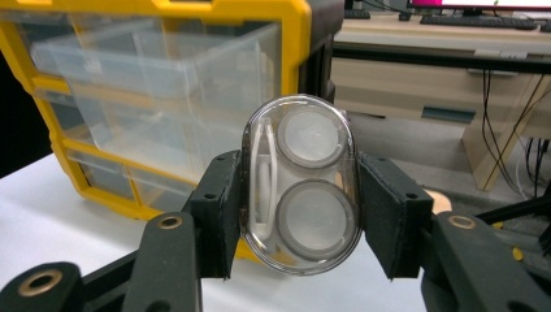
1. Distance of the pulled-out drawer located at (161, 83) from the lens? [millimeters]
About 242 millimeters from the camera.
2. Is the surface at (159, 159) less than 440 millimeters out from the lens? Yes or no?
yes
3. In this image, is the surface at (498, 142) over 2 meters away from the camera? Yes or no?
no
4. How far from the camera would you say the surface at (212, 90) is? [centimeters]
About 24.2 centimeters.
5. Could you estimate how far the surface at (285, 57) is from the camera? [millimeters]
213 millimeters.
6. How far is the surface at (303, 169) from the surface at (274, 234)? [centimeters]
They're about 2.3 centimeters apart.
